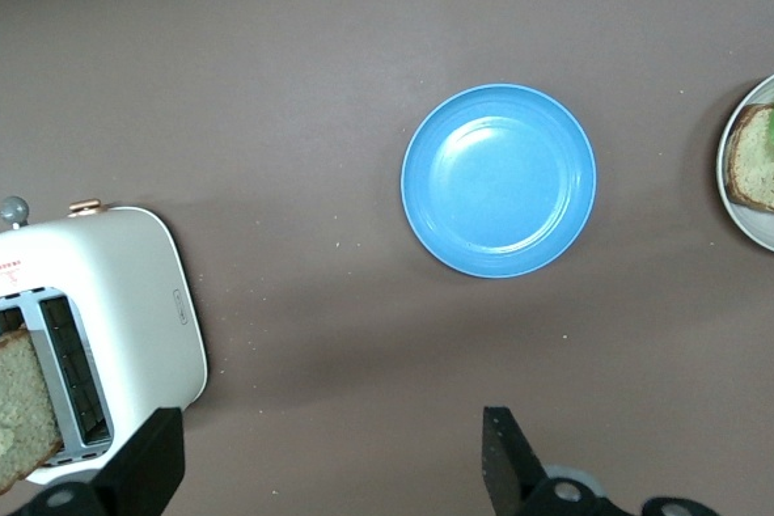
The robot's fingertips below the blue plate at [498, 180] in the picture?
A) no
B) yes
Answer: B
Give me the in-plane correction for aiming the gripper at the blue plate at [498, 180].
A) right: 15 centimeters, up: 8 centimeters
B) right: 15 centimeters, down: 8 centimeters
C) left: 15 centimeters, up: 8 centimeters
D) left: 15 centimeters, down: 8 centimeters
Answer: A
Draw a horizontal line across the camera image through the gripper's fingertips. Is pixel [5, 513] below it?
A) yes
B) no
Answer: A
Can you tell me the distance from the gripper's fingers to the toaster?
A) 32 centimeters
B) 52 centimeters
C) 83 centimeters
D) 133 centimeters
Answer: A
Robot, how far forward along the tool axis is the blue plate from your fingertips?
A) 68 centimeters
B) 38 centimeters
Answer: B
